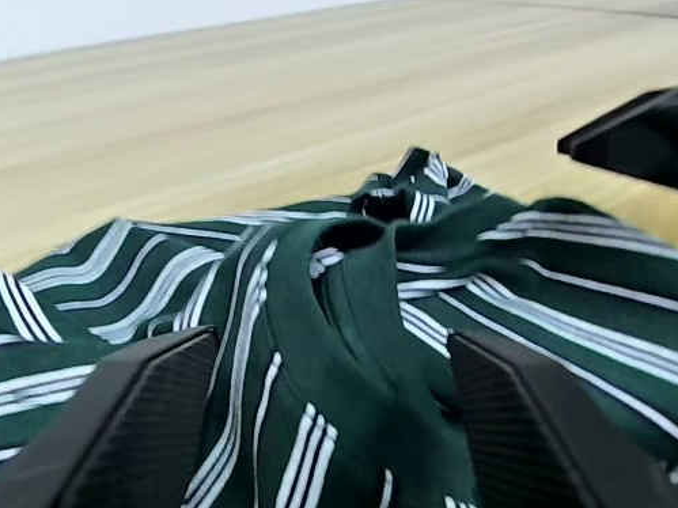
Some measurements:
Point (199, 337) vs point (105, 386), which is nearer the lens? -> Point (105, 386).
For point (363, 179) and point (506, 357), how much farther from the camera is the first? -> About 200 mm.
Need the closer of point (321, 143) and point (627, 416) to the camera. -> Point (627, 416).
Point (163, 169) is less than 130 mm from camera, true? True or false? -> False.
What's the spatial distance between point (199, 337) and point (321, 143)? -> About 255 mm.
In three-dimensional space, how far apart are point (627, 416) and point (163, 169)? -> About 279 mm.
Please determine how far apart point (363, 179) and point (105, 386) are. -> About 228 mm.
